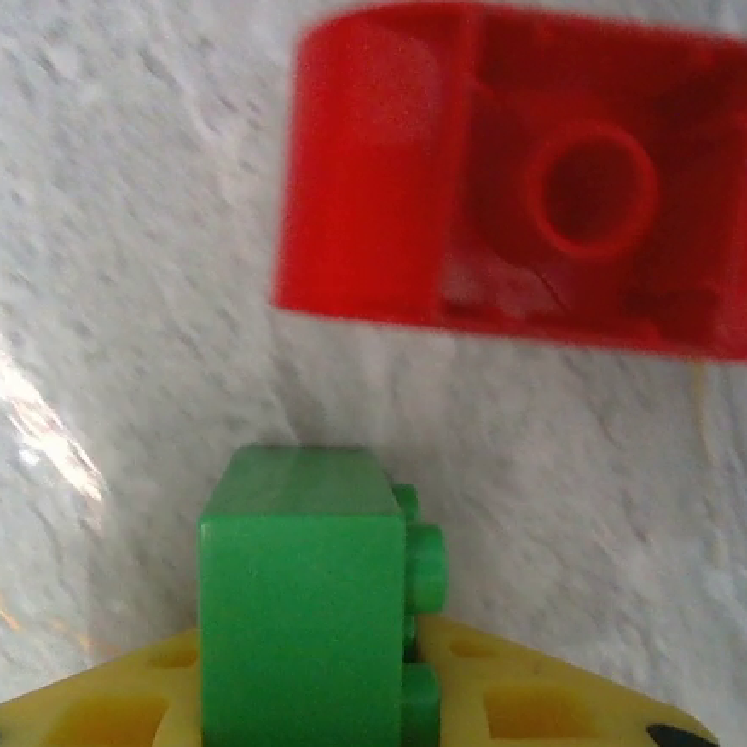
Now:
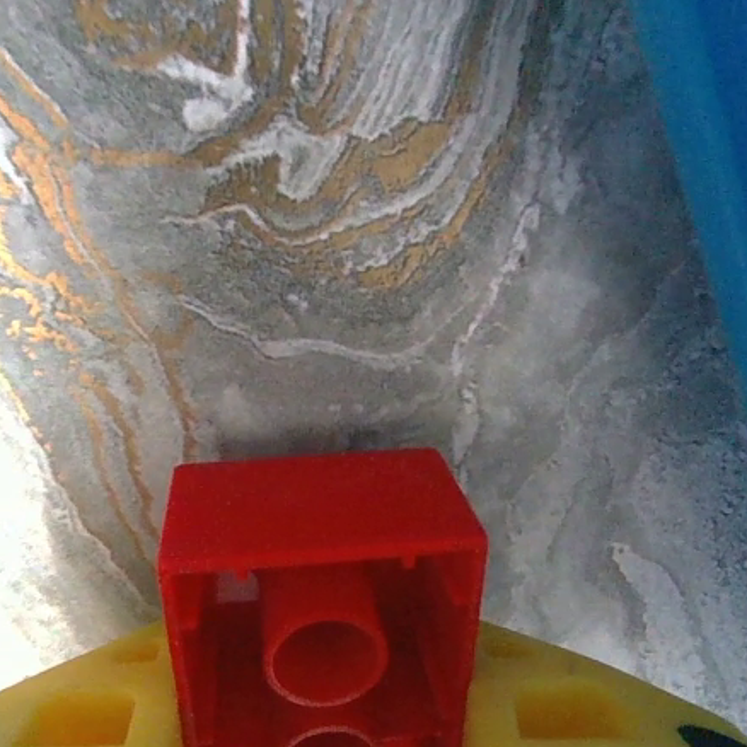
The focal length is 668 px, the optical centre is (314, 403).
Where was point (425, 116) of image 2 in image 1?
out of view
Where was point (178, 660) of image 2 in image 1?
on the gripper
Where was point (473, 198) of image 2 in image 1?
out of view
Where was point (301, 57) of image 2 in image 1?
out of view
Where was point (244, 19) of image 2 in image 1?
out of view
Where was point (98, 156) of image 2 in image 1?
out of view
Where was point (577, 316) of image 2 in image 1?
out of view
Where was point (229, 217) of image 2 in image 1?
out of view
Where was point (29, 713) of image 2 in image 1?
on the gripper
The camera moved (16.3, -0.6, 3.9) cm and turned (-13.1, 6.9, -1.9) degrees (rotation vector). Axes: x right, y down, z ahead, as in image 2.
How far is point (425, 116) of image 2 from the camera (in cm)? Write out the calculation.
Match in image 1: out of view, so can't triangulate
Depth ≈ 7.4 cm
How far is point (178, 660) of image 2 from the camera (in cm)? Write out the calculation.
Match in image 1: it moves with the camera, so can't triangulate
Depth ≈ 6.5 cm
